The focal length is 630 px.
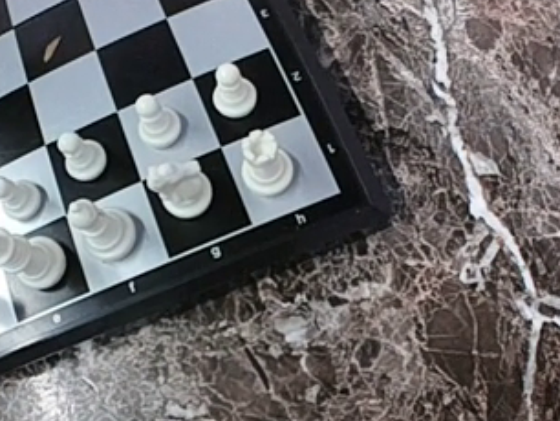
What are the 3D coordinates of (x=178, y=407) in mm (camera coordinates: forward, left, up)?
(220, 37, -72)

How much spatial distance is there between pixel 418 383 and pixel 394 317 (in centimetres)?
2.5

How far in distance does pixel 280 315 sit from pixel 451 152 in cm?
9.0

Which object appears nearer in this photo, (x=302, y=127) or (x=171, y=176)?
(x=171, y=176)

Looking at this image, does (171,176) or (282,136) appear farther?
(282,136)

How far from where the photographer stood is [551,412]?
0.207m

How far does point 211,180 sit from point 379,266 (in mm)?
68

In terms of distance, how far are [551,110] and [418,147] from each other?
60mm

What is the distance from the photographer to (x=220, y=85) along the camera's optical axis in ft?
0.748

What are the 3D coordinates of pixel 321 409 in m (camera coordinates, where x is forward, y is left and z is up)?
(0.215, -0.015, -0.070)

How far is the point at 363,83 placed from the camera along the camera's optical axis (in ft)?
0.813

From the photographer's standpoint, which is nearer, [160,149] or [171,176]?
[171,176]

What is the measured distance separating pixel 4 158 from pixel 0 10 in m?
0.076

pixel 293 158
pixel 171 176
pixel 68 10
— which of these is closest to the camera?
pixel 171 176

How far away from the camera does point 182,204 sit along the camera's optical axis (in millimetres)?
215

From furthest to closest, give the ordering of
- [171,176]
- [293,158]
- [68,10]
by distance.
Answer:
[68,10]
[293,158]
[171,176]

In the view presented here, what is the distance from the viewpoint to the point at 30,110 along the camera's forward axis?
239 millimetres

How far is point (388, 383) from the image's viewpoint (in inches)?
8.50

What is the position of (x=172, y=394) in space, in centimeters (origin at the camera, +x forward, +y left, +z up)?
(22.1, 3.9, -6.7)

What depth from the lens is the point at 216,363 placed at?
223 millimetres

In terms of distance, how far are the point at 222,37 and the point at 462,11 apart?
4.01 inches

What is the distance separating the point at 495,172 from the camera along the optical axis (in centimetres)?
23.3

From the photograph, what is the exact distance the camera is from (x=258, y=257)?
0.216m
